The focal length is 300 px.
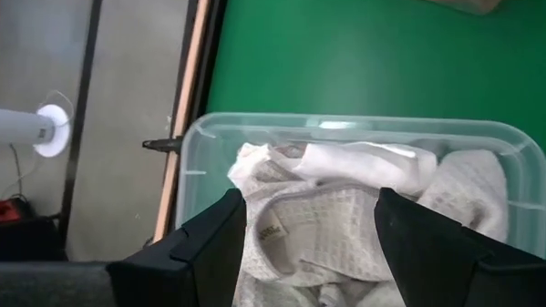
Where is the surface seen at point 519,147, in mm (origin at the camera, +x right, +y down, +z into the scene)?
(158, -4, 182)

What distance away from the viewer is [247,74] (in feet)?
1.319

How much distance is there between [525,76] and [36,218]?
2.071m

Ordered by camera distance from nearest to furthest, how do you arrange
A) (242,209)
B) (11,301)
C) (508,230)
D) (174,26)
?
(11,301), (242,209), (508,230), (174,26)

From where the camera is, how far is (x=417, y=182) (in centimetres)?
21.9

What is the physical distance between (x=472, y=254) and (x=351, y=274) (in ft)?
0.558

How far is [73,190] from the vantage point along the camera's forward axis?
1647 millimetres

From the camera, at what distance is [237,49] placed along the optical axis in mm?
407

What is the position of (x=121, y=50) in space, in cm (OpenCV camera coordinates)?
(-78.8, -53.7, 155.2)

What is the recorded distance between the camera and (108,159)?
156.8 centimetres

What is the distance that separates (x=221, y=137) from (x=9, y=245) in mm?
1725

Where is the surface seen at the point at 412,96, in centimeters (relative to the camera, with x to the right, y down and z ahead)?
(16.1, -6.7, 33.5)

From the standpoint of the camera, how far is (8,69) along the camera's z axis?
184.0cm

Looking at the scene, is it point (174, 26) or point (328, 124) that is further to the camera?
point (174, 26)

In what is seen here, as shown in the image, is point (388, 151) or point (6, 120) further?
point (6, 120)

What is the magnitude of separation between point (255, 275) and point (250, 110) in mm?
231

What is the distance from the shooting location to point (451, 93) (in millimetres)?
322

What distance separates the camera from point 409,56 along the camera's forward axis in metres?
0.337

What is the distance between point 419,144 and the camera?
0.232m

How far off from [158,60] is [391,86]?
1.388 m

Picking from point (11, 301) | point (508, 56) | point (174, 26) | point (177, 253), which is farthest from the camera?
point (174, 26)

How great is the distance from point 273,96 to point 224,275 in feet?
1.080

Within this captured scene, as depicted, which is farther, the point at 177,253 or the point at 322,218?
the point at 322,218
